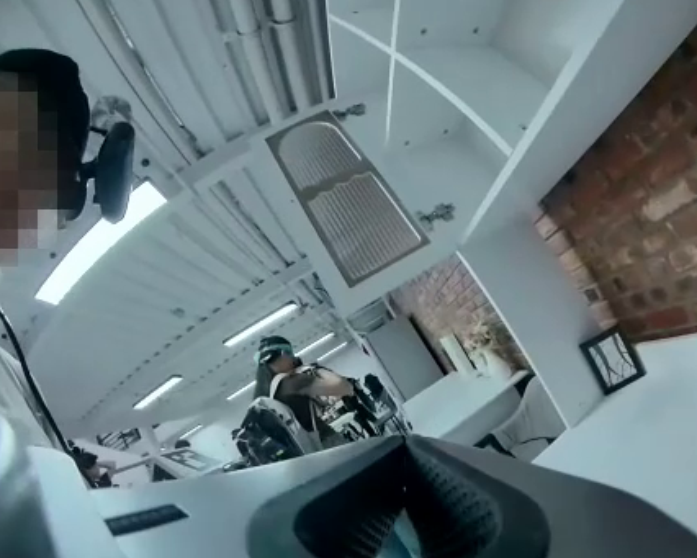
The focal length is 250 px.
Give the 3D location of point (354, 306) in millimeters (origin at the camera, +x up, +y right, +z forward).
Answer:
(-57, 11, 514)

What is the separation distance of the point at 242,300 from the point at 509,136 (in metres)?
3.62

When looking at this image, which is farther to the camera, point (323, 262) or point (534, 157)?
point (323, 262)

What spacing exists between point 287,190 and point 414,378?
2.26m

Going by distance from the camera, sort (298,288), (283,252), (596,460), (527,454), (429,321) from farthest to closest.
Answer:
(298,288)
(283,252)
(429,321)
(527,454)
(596,460)

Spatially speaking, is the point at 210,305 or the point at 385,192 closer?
the point at 385,192

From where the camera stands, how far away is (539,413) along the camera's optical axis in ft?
2.23

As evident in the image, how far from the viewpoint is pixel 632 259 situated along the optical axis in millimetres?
333

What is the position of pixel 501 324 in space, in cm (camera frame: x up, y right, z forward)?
(-20.2, 71.2, 100.2)

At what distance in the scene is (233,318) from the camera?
11.331ft

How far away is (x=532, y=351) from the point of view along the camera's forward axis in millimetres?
425

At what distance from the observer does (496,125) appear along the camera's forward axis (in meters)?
0.28

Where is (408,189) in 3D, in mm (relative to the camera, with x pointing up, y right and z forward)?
(226, 140, 597)

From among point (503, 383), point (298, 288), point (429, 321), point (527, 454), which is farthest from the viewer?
point (298, 288)

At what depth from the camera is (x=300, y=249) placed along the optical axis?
10.932 ft

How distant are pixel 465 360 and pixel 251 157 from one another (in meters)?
2.07

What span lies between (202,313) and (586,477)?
12.722 ft

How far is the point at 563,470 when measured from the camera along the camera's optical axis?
0.874 ft

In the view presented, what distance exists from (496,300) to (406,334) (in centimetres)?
217.8

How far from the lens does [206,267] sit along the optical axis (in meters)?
2.64

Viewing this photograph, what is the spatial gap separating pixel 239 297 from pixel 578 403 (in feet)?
12.19

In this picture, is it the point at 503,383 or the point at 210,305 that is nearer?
the point at 503,383

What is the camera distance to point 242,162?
165.5 centimetres
